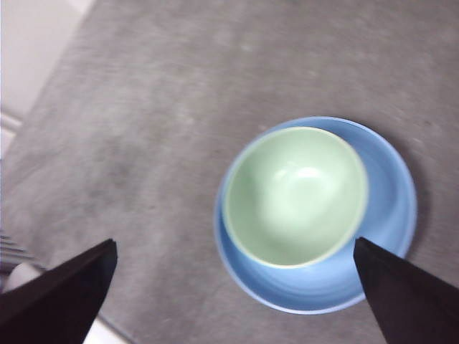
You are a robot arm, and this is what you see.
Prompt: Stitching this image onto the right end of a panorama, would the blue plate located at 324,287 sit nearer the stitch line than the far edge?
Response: no

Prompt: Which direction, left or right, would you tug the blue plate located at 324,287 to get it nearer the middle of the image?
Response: left

